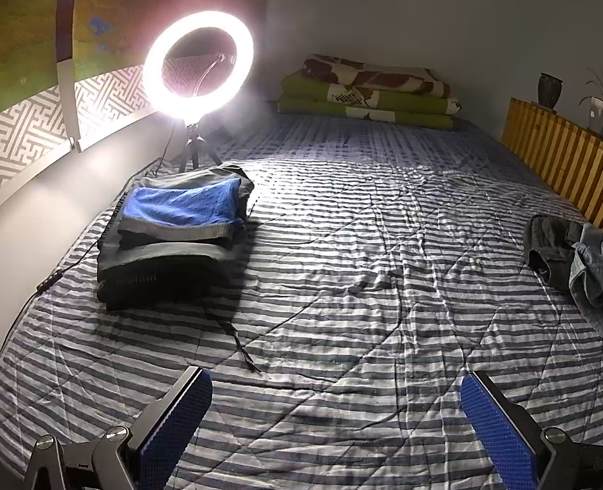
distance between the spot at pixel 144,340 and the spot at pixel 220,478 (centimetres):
22
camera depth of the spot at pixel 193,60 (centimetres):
59
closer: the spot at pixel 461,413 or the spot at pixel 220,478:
spot at pixel 220,478
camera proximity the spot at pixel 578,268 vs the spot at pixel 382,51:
spot at pixel 578,268
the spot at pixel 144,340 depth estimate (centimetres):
37
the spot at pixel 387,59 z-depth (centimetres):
136
